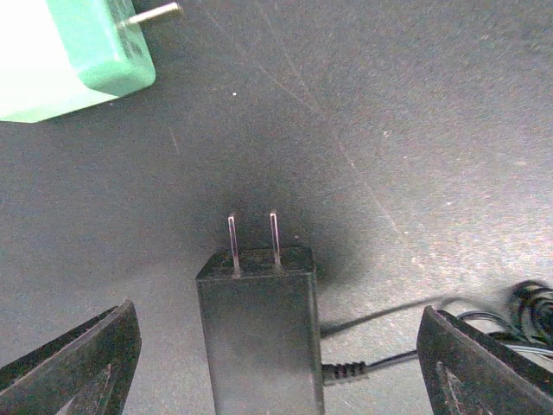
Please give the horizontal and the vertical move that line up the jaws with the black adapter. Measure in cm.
0.7 centimeters left and 0.9 centimeters up
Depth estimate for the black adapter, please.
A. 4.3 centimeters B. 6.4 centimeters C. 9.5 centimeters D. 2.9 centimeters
C
